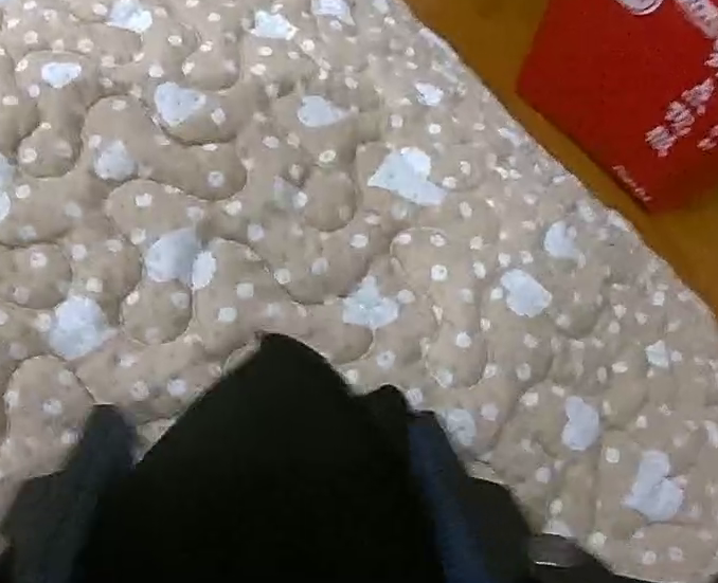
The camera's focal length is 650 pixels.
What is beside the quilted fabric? A red object with white writing
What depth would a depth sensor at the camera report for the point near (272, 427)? 113 mm
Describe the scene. A beige quilted cloth covers most of the view, lying on an orange-brown surface. A red item with pale lettering sits in the upper right corner. Dark, blurry shapes fill the bottom of the picture, probably part of the gripper.
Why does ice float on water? Ice is less dense than liquid water because its molecules are spaced farther apart.
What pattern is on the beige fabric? Pale dots and larger whitish shapes
